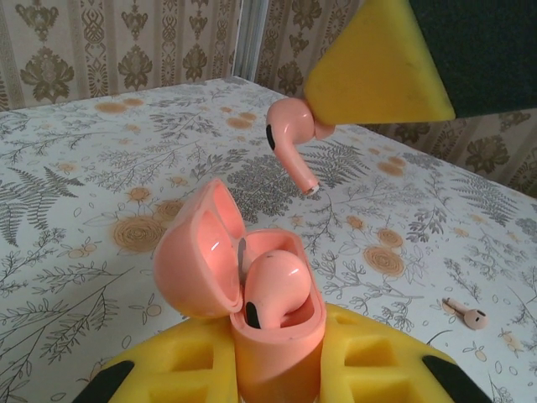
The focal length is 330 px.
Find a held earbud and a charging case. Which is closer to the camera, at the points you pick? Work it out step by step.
Held earbud: at (289, 138), depth ≈ 9.8 cm
Charging case: at (282, 348), depth ≈ 6.3 cm
Depths: 6.3 < 9.8
Answer: charging case
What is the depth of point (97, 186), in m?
0.307
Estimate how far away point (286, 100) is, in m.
0.100
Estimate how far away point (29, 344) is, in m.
0.181
